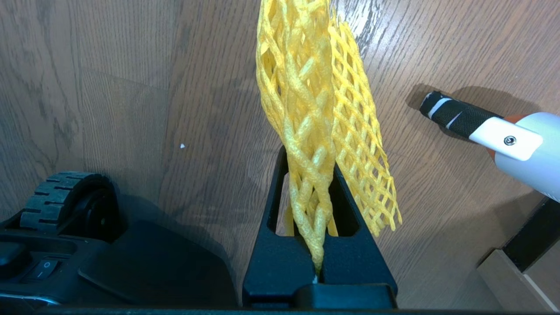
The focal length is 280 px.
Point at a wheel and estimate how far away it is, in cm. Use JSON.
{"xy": [59, 193], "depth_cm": 38.7}
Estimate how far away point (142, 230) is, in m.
0.483
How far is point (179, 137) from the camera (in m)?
0.442
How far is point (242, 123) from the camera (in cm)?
42.5
